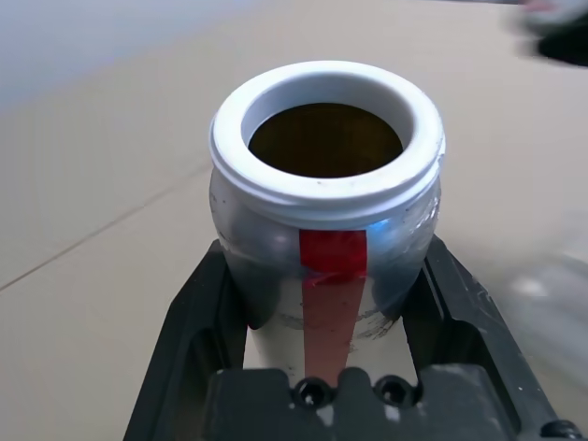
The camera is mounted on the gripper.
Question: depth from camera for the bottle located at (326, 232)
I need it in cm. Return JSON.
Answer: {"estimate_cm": 7}

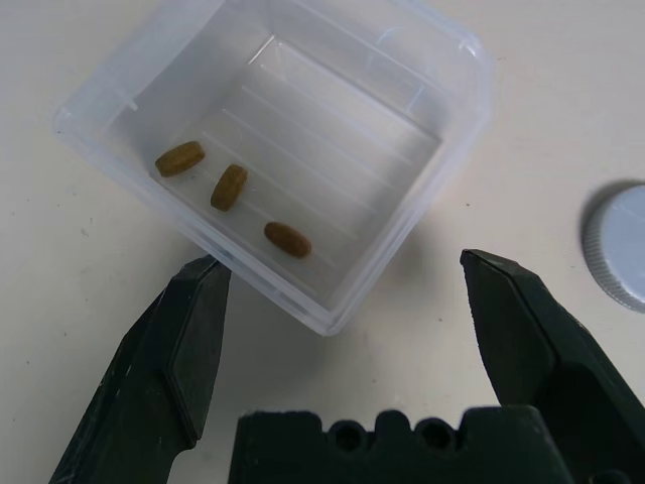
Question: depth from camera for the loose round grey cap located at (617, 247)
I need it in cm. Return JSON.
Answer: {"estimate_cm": 14}

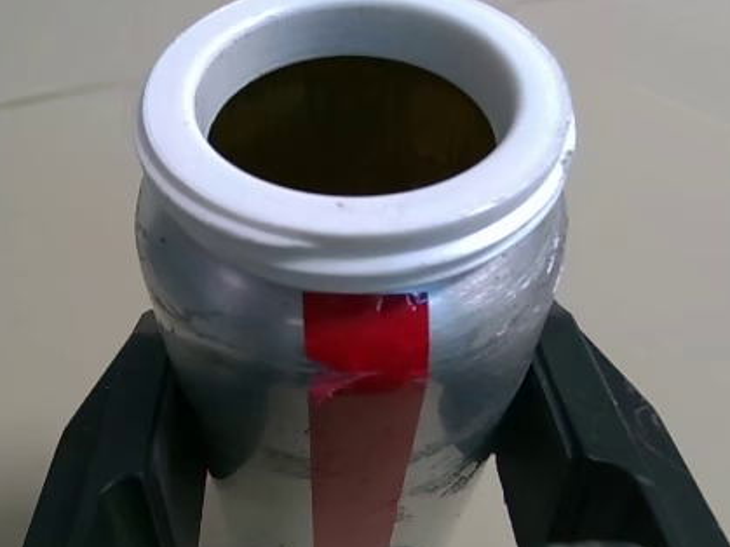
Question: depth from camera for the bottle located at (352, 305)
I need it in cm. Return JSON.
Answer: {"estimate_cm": 7}

